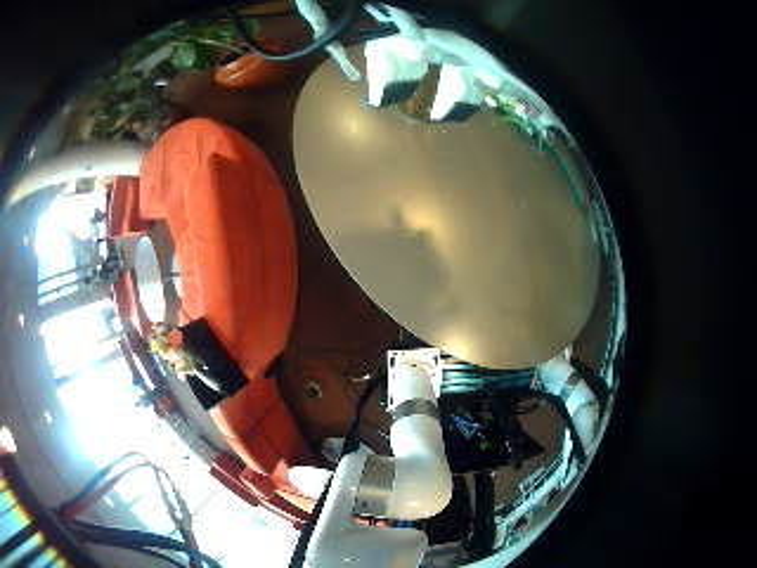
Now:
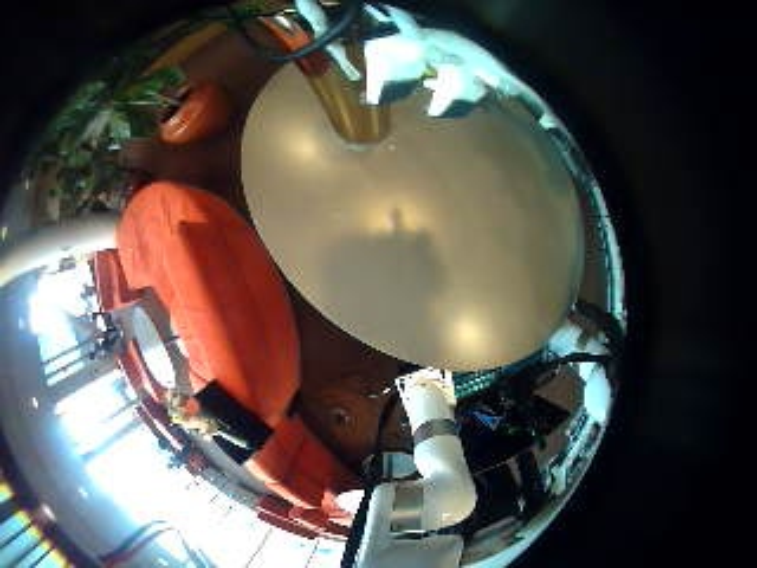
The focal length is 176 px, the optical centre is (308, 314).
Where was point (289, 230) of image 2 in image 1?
[327, 173]
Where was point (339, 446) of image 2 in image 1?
[305, 419]
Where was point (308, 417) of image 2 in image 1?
[283, 383]
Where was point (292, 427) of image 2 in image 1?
[265, 388]
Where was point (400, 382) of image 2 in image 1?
[392, 356]
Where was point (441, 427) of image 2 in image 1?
[425, 407]
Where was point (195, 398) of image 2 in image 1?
[180, 331]
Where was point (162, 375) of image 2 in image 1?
[151, 310]
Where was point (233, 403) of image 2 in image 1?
[216, 345]
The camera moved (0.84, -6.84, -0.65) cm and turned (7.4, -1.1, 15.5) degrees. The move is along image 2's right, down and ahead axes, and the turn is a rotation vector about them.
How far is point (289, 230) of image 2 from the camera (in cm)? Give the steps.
Same point in image 1: (327, 173)
Lens distortion: too large to triangulate
Depth ≈ 30.9 cm
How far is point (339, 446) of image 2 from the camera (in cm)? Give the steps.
Same point in image 1: (305, 419)
Lens distortion: too large to triangulate
Depth ≈ 147.5 cm
